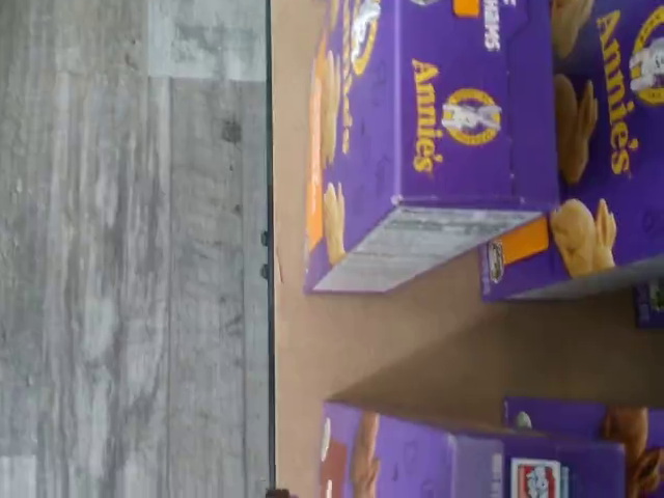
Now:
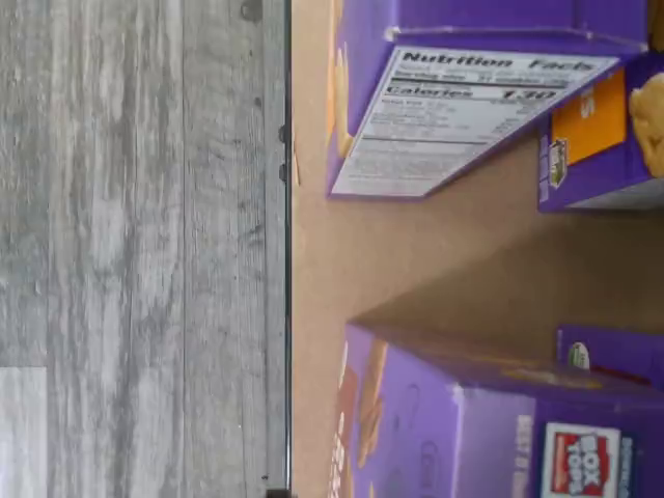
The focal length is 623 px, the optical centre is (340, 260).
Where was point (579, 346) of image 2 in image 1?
[523, 414]
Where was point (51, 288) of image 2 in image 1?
[43, 380]
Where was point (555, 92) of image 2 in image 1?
[499, 229]
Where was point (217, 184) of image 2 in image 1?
[200, 280]
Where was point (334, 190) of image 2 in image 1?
[316, 287]
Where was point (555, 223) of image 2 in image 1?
[495, 311]
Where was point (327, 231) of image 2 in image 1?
[305, 322]
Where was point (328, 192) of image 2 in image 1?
[309, 288]
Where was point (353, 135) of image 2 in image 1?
[347, 251]
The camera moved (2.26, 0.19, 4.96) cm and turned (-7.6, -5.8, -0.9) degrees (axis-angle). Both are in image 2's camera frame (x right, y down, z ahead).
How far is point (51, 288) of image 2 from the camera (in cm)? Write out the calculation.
Match in image 1: (43, 380)
Lens distortion: small
Without the rotation = (43, 380) rotated by (7.6, 5.8, 0.9) degrees = (120, 289)
Disparity in x = 120 - 51 = 69 px
Pixels from centre = 120 - 340 = -220 px
Depth = (focal length × move right - pixels from centre × move ahead) / disparity = (623 × 2.26 - (-220) × 4.96) / 69 = (1407.98 - (-1091.2)) / 69 = 2499.18 / 69 = 36.2 cm
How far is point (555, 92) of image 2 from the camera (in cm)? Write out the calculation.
Match in image 1: (499, 229)
Lens distortion: small
Without the rotation = (499, 229) rotated by (7.6, 5.8, 0.9) degrees = (573, 146)
Disparity in y = 146 - 92 = 54 px
Pixels from centre = 146 - 260 = -114 px
Depth = (focal length × move down - pixels from centre × move ahead) / disparity = (623 × 0.19 - (-114) × 4.96) / 54 = (118.37 - (-565.44)) / 54 = 683.81 / 54 = 12.7 cm
